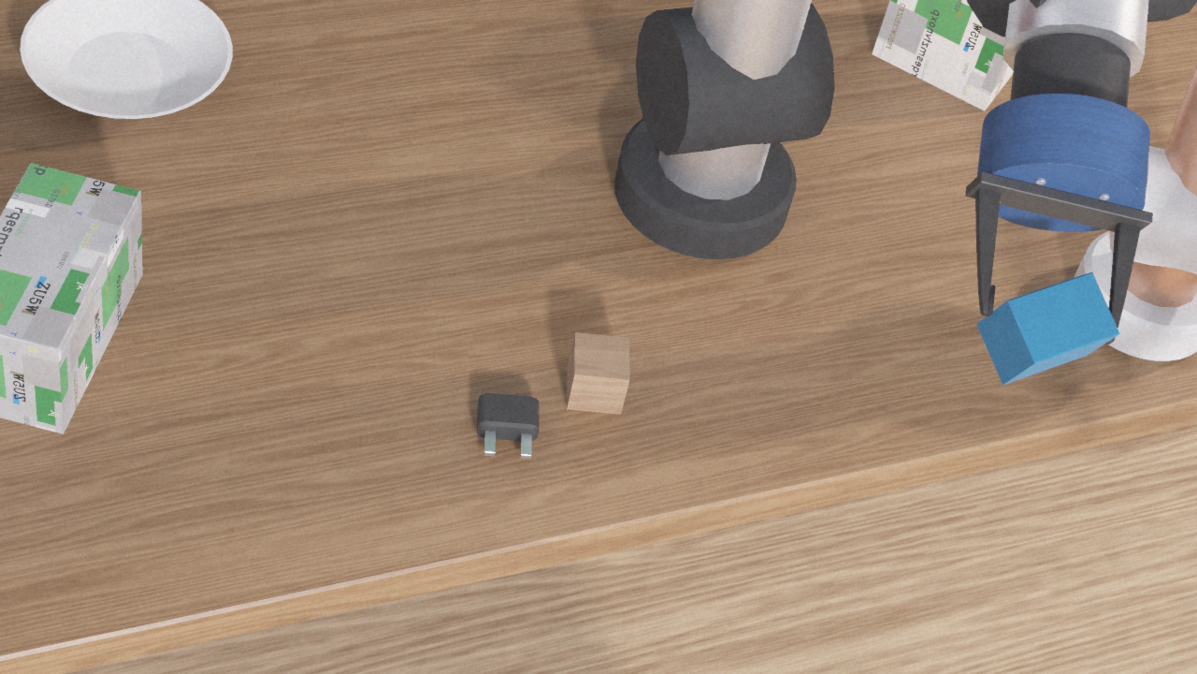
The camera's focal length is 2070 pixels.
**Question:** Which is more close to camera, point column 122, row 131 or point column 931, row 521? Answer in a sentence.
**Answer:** Of point column 122, row 131 and point column 931, row 521, the shallower in depth is point column 122, row 131.

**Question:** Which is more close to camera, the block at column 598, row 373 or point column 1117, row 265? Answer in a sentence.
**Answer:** Of the block at column 598, row 373 and point column 1117, row 265, the shallower in depth is point column 1117, row 265.

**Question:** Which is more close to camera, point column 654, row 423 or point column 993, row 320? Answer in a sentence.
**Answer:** Of point column 654, row 423 and point column 993, row 320, the shallower in depth is point column 993, row 320.

